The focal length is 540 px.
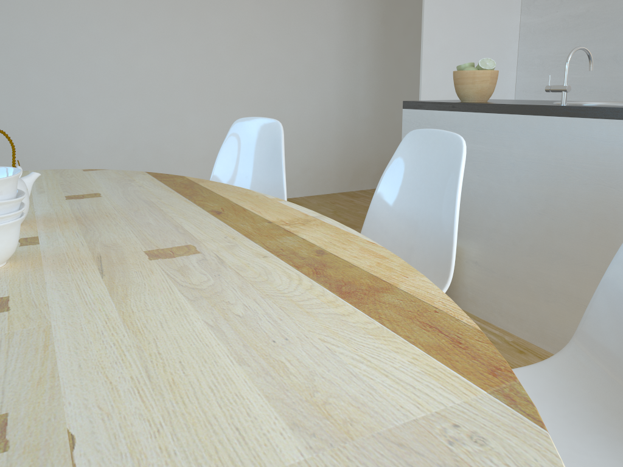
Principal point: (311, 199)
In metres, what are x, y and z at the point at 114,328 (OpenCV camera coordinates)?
(-0.25, 0.16, 0.67)

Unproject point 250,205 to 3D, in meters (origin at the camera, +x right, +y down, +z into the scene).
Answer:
(-0.16, 0.01, 1.37)

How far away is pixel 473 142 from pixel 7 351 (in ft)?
6.81

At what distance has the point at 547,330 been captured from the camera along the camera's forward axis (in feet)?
6.91

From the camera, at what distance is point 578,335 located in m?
1.06

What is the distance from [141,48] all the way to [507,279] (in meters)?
3.28

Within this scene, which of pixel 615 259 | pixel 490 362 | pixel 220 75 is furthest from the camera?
pixel 220 75

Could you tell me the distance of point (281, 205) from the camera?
136 cm

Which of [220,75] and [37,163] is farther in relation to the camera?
[220,75]

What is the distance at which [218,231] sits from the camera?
44.2 inches

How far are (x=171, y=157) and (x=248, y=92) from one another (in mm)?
879

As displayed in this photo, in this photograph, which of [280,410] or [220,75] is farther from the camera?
[220,75]

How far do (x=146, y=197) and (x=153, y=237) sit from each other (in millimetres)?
421

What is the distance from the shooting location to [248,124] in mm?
2260

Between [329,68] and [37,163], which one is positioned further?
[329,68]

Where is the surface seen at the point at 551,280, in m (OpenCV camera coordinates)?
(0.92, 0.31, 2.06)

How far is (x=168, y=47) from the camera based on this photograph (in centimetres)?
430

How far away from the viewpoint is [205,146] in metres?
4.59

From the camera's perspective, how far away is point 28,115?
3.93 metres

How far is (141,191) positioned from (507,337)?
5.19 ft

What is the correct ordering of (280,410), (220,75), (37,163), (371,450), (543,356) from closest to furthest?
(371,450) → (280,410) → (543,356) → (37,163) → (220,75)

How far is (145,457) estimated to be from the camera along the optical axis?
44cm

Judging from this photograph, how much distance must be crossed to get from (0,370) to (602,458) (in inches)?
33.9
